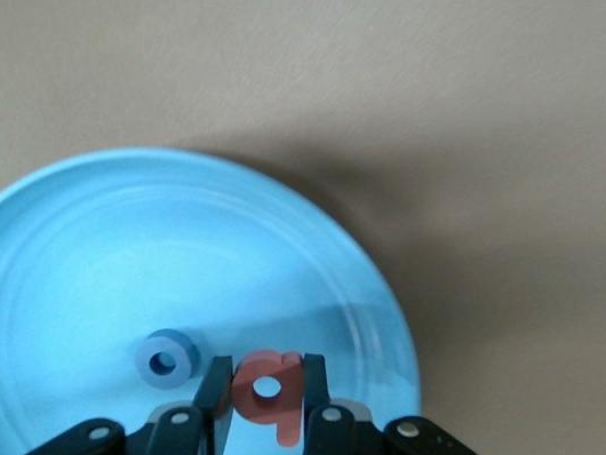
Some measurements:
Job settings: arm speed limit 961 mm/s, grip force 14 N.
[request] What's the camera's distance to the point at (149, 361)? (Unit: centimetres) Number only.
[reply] 19
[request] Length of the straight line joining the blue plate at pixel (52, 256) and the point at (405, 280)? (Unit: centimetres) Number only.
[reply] 15
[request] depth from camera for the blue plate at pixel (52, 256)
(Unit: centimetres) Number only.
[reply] 18
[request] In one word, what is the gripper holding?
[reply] Letter
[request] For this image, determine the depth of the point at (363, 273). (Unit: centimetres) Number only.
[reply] 16
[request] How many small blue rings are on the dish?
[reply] Just one
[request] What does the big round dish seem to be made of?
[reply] Blue plastic
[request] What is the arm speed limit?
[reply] 961 mm/s
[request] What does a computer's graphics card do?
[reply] It processes and renders the images shown on the screen.
